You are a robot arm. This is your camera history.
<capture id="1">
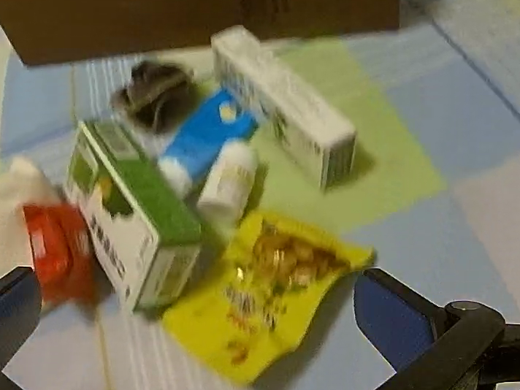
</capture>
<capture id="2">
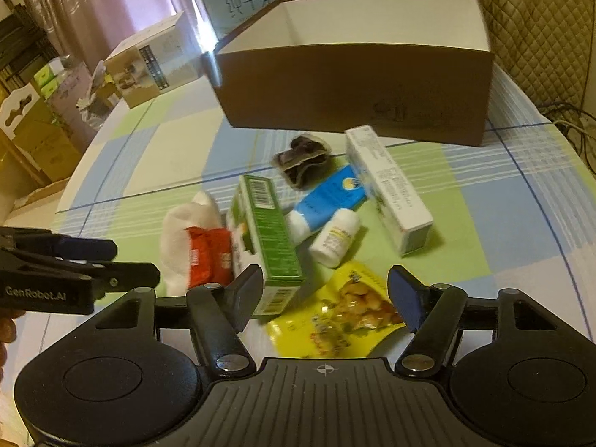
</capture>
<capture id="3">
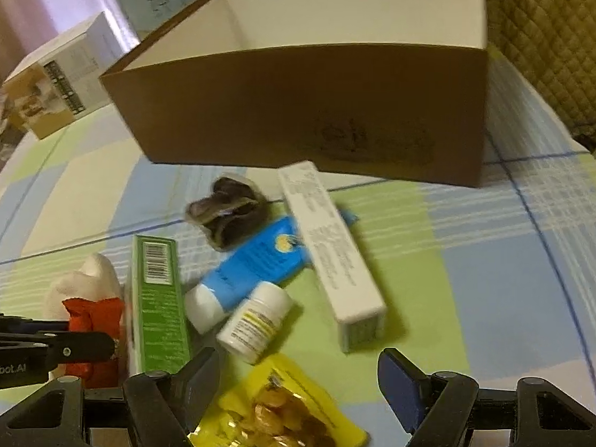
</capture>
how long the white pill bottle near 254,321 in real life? 0.051 m
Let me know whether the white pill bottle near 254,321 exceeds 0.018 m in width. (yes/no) Yes
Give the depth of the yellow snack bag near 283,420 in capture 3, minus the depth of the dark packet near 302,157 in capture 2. -0.104 m
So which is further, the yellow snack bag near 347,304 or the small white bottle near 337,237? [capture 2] The small white bottle
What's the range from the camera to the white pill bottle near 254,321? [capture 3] 0.237 m
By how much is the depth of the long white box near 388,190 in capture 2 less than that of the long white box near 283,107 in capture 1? 0.075 m
